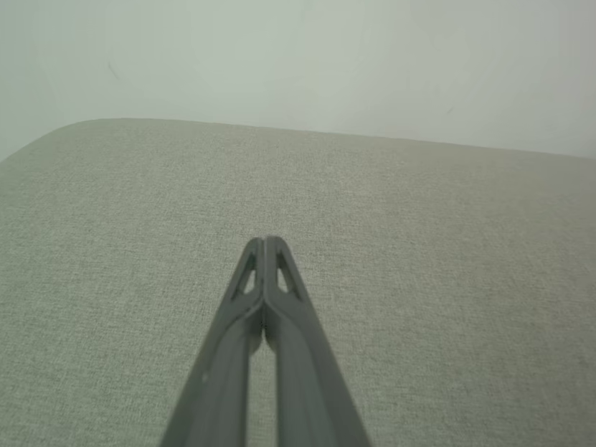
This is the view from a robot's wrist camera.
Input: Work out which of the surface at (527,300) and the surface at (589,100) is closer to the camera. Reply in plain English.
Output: Of the surface at (527,300) and the surface at (589,100), the one in front from the camera's view is the surface at (527,300).
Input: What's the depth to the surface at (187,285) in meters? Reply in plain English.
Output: Relative to the camera, the surface at (187,285) sits at a depth of 0.221 m.
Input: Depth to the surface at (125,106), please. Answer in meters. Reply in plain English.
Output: The image puts the surface at (125,106) at a depth of 0.620 m.
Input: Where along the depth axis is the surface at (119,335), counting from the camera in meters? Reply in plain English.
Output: The surface at (119,335) is at a depth of 0.188 m.
